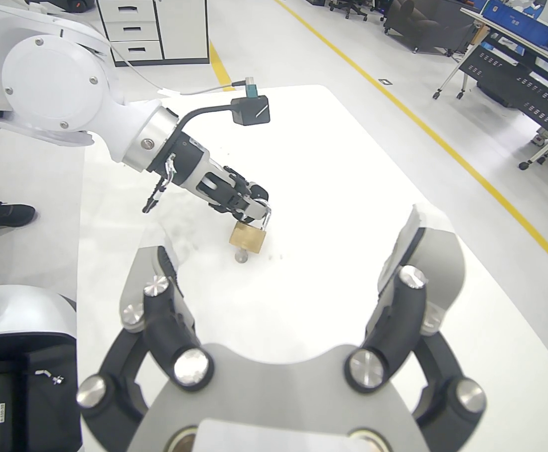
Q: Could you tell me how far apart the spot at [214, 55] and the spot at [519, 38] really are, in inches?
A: 103.1 in
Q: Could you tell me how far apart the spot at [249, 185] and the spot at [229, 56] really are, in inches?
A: 99.7 in
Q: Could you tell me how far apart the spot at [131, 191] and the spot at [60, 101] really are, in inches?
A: 8.8 in
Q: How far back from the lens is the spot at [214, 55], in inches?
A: 85.9 in
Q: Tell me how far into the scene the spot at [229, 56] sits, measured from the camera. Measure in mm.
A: 2205 mm
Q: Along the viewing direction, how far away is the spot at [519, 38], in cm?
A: 155.9 cm
